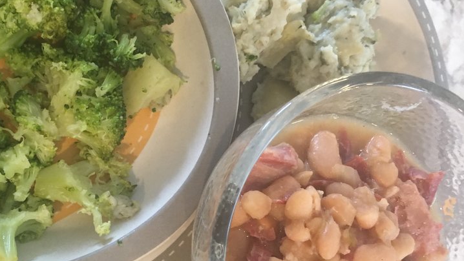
Operator: Distance of the white bean near <324, 153> from the lens? Use cm.
Robot: 23.8 centimeters.
Operator: Give me the width of the white bean near <324, 153>, please. Use cm.
Robot: 1.0 centimeters.
Operator: Before I go further, how long is the diced ham near <416, 219>? Use cm.
Robot: 2.5 centimeters.
Operator: How far apart are the white bean near <324, 153> and the bean and ham stew near <332, 251> in real space, point to point? Use cm.
Robot: 3.3 centimeters.
Operator: Please estimate the real-world length of the white bean near <324, 153>, taking its longest visible dimension. Use cm.
Robot: 1.5 centimeters.
